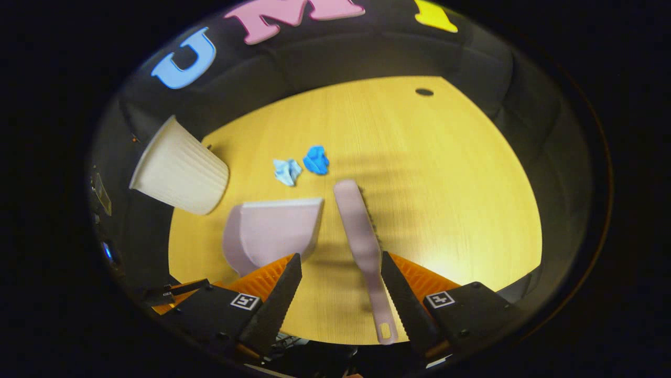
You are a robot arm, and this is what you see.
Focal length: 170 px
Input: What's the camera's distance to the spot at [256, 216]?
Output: 27.6 cm
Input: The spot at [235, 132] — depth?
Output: 45.7 cm
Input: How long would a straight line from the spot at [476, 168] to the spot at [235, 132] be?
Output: 66.2 cm
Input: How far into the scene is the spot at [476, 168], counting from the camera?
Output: 21.3 cm
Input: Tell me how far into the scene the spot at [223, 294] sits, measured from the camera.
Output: 5.9 cm
